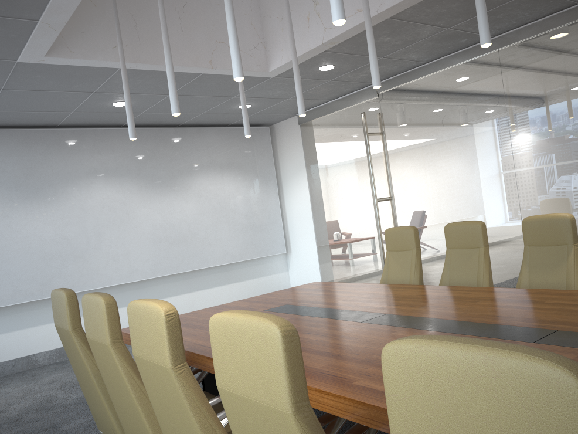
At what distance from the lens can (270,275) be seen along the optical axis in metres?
10.1

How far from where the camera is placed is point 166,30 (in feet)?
13.9

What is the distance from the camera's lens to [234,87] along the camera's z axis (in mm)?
7041

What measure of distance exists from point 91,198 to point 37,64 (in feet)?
10.4

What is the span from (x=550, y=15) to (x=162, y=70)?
4363mm

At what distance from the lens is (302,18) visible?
586 centimetres

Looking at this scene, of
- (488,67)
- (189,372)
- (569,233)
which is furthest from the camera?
(488,67)

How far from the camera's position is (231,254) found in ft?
30.8

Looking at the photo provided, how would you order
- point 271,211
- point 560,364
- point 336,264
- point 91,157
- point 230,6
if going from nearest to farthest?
point 560,364 → point 230,6 → point 91,157 → point 336,264 → point 271,211

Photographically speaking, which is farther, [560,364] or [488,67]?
[488,67]

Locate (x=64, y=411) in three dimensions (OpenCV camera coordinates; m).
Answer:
(-2.31, 2.00, 5.38)

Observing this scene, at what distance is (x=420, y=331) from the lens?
3.11 metres

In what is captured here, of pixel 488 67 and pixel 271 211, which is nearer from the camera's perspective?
pixel 488 67

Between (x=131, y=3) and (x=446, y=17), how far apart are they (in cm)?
330

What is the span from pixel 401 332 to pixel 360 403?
42.9 inches

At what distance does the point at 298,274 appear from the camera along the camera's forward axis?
10.1 m

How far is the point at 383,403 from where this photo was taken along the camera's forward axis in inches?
81.8

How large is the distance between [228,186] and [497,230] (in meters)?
4.78

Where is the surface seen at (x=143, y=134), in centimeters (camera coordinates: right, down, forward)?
(-239, -137, 858)

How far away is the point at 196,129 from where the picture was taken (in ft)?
30.1

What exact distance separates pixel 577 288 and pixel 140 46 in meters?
4.73

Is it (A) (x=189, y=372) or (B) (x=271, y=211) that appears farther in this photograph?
(B) (x=271, y=211)

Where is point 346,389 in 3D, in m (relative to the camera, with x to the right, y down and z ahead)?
(0.25, 0.76, 2.29)
